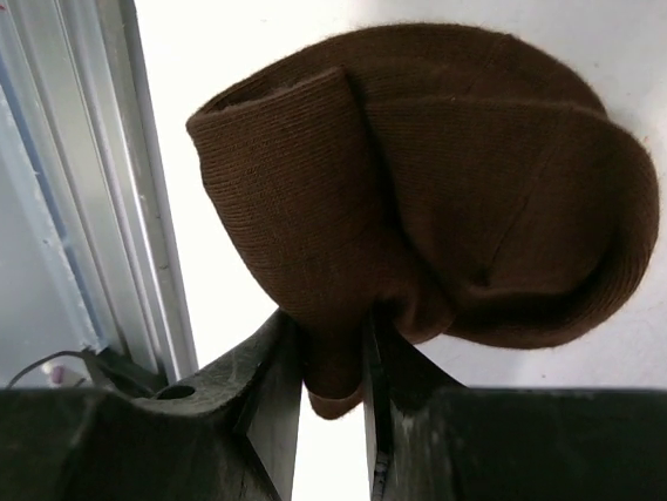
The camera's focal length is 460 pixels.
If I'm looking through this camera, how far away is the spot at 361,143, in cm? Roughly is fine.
roughly 11 centimeters
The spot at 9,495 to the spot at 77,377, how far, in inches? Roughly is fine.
roughly 15 inches
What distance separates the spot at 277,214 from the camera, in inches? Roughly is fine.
roughly 4 inches
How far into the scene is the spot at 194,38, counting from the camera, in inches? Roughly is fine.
roughly 6 inches
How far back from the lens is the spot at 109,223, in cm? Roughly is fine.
roughly 22 centimeters
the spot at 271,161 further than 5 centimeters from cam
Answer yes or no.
yes
